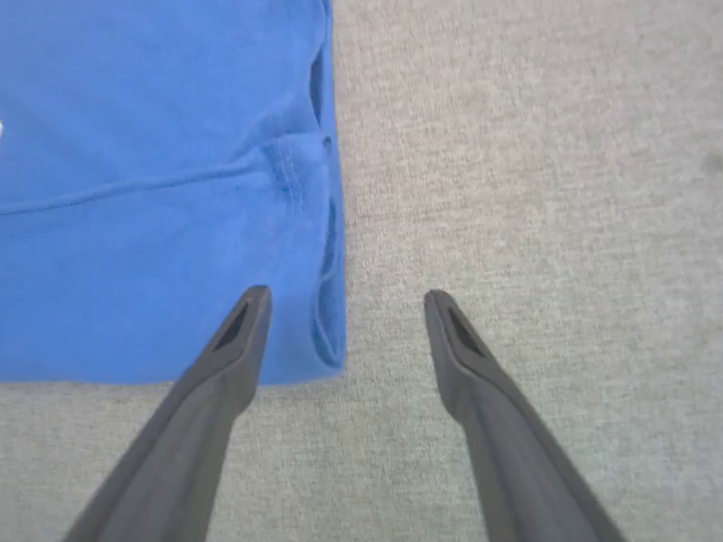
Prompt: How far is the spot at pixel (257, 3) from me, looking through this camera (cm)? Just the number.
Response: 17.7

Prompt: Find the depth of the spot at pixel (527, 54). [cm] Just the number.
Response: 14.6

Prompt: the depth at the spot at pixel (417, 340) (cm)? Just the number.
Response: 13.3

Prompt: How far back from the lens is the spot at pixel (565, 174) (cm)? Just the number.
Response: 13.4

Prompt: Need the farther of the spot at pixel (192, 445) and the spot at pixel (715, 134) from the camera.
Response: spot at pixel (715, 134)

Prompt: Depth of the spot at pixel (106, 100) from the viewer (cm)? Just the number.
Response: 17.9

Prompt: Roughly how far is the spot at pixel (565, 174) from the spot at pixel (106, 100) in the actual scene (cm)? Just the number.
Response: 20.2

